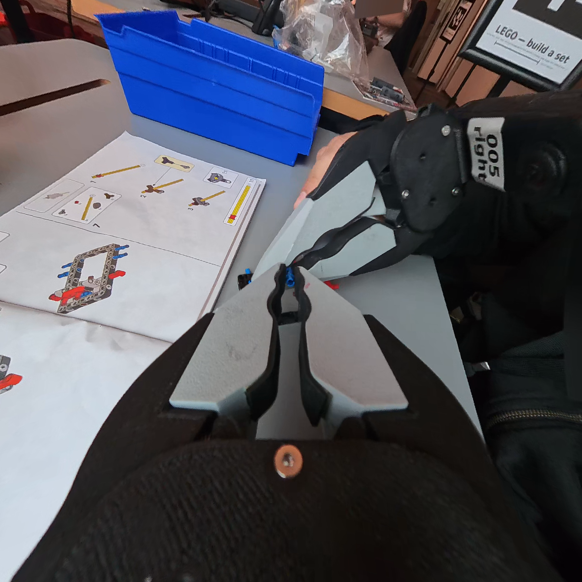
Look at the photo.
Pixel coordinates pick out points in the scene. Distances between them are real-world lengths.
[INFO] dist point (541, 273) to point (89, 267): 425 millimeters
[INFO] distance from point (102, 103) to point (519, 404): 646 millimeters
[INFO] farther target (point (541, 273), point (369, 352)): point (541, 273)
[INFO] point (519, 404) camera depth: 218 millimeters
[INFO] point (102, 103) z-depth: 374 millimeters
